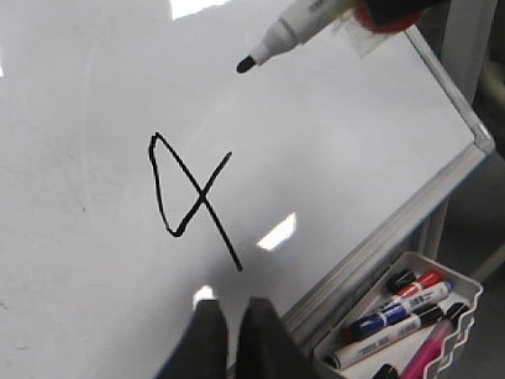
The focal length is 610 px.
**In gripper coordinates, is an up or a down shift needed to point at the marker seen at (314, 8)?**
up

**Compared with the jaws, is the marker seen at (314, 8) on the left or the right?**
right

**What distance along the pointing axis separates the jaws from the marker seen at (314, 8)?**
13.3 centimeters

